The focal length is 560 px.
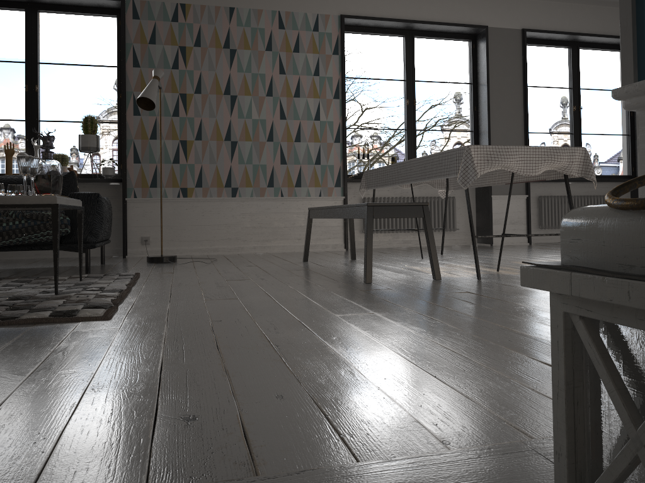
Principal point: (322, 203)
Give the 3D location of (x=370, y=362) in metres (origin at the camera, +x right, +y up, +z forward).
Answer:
(0.13, -0.42, 1.46)

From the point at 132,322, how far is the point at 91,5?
15.5 feet

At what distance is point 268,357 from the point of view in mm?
1532

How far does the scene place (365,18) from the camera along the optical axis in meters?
6.25

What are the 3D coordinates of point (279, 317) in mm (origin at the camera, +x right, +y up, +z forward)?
(-165, -440, 2137)

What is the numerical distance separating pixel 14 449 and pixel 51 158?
2634mm

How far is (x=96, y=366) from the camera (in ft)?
4.79

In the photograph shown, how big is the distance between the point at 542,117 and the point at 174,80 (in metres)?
41.4

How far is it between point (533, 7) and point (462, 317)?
592cm

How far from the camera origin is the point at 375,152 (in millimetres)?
39070

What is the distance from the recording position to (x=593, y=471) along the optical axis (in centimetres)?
62

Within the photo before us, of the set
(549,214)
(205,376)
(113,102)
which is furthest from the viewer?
(113,102)

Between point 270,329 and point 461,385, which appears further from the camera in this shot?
point 270,329

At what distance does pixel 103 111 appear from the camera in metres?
34.7

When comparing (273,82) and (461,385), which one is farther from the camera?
(273,82)

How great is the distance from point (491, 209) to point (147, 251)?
3.90 metres

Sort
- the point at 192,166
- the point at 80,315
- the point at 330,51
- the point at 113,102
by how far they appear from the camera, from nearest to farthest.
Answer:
the point at 80,315 → the point at 192,166 → the point at 330,51 → the point at 113,102

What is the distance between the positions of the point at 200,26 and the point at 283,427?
546 cm

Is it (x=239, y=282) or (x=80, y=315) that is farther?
(x=239, y=282)

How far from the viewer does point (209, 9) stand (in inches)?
231

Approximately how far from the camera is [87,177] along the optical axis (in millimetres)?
5709

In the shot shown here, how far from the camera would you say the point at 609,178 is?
728 centimetres

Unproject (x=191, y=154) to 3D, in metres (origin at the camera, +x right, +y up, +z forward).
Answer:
(-1.36, 0.51, 5.78)
